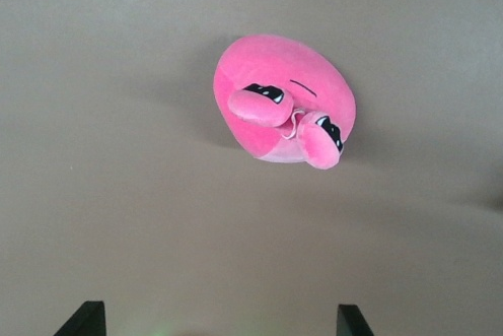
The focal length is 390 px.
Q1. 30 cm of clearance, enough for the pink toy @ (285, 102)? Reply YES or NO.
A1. YES

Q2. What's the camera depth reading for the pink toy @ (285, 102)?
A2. 37.7 cm

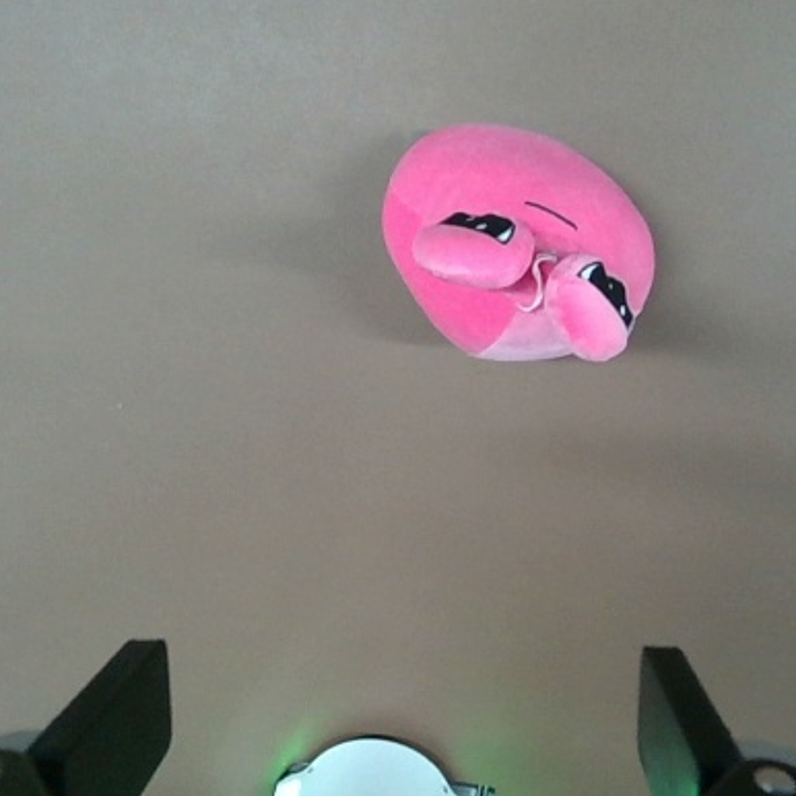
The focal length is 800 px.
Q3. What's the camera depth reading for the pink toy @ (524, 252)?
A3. 41.3 cm

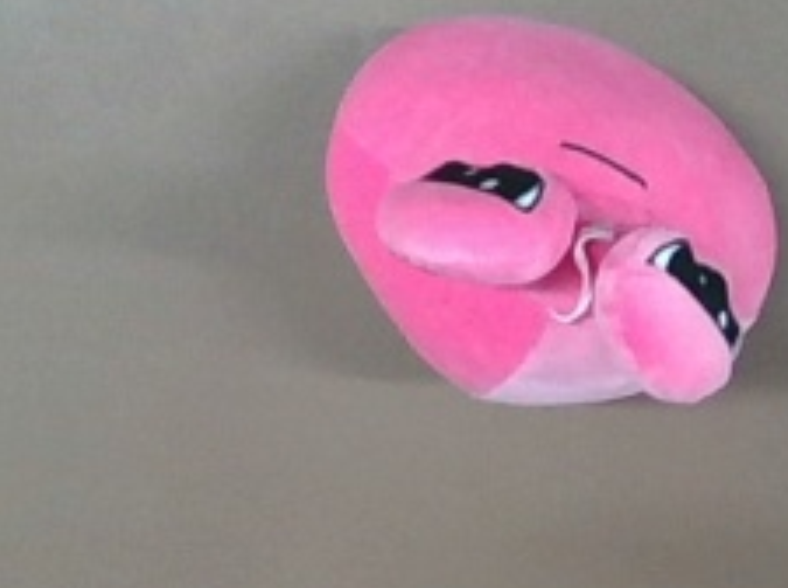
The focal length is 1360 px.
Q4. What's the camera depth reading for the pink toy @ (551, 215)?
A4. 42.7 cm

